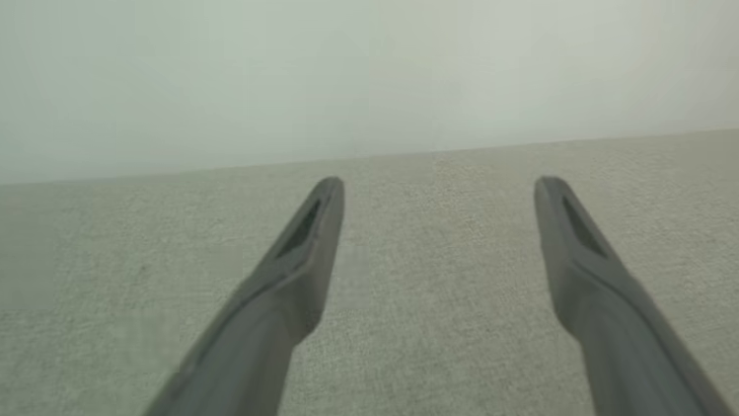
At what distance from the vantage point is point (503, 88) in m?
0.500

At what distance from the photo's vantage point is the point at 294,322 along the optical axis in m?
0.085

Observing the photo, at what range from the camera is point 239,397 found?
6.7 centimetres

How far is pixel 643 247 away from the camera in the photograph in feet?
0.832

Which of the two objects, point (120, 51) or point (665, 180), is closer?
point (665, 180)

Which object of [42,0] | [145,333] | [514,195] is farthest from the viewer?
[42,0]

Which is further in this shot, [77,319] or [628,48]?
[628,48]

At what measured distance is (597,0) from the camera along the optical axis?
466 millimetres

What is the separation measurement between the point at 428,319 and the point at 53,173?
39.1cm

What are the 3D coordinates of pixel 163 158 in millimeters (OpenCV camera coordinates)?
(-187, -46, 461)

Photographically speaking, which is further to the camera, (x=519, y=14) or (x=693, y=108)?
(x=693, y=108)

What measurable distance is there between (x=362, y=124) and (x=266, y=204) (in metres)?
0.225

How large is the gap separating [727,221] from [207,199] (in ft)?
1.043

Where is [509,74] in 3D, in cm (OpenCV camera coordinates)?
(14.9, -14.2, 49.2)

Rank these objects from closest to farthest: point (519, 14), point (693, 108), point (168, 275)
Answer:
1. point (168, 275)
2. point (519, 14)
3. point (693, 108)

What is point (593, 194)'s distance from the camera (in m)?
0.306

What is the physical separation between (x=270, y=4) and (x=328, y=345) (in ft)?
1.048

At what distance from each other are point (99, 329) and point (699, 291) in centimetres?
26.4

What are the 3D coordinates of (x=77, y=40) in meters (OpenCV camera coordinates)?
(-0.233, -0.134, 0.395)

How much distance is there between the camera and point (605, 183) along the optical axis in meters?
0.321

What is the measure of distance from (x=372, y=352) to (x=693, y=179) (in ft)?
0.955

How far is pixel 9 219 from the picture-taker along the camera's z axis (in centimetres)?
26.4

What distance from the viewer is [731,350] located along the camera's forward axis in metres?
0.195
